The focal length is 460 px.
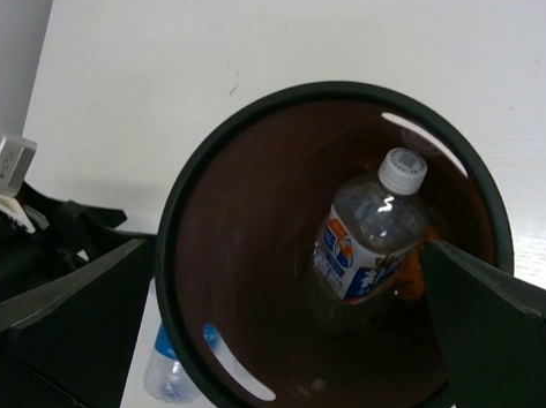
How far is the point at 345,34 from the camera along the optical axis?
1.692 feet

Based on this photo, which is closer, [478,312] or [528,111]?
[478,312]

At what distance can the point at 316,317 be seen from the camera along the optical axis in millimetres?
417

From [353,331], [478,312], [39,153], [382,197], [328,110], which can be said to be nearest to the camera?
[478,312]

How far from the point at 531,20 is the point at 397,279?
30.0cm

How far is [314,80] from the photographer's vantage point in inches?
20.60

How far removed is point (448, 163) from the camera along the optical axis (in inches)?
9.76

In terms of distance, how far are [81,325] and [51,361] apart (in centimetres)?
1.3

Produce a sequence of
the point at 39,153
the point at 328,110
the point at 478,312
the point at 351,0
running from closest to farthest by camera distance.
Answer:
the point at 478,312 < the point at 328,110 < the point at 351,0 < the point at 39,153

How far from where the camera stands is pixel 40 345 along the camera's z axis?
0.087 m

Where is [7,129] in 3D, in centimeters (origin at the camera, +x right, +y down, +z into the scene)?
(-45.5, -12.8, 78.9)

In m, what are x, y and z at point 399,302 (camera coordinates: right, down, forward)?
(0.115, 0.089, 0.411)

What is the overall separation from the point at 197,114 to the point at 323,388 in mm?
391

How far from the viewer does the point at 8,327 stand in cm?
8.2

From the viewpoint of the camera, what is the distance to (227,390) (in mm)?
257

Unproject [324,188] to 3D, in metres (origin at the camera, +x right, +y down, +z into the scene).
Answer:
(0.043, -0.013, 0.373)

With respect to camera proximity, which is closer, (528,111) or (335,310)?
(335,310)

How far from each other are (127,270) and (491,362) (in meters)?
0.096

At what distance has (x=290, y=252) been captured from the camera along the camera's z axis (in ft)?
1.314

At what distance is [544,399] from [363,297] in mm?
290

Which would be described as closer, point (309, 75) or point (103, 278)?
point (103, 278)

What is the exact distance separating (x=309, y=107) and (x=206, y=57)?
0.363 metres

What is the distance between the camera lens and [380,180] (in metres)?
0.310
